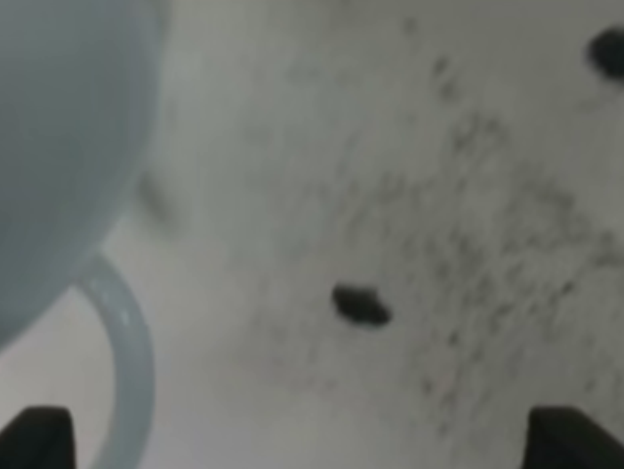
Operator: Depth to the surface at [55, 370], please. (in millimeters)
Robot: 205
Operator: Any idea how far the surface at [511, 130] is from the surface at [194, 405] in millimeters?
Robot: 90
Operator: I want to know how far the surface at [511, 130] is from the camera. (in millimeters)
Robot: 143
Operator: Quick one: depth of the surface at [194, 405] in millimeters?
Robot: 196
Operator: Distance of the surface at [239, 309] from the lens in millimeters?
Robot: 178
